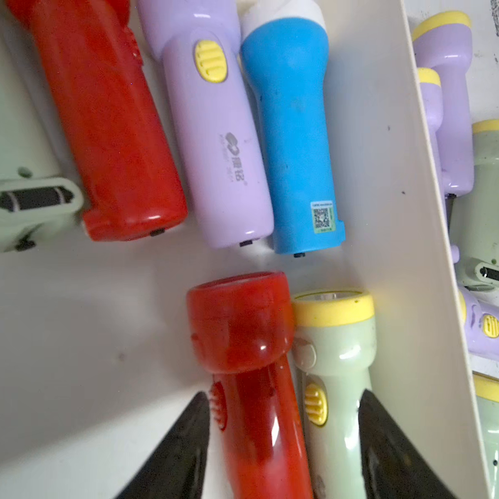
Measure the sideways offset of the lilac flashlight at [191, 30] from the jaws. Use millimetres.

Left: 38 mm

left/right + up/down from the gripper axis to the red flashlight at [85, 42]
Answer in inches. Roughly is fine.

Left: 3 in, up: 4 in

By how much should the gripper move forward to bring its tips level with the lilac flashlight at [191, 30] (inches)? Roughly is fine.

3 in

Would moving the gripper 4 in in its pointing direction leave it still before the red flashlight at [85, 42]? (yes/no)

No

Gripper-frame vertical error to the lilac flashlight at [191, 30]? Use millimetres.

Up: 110 mm

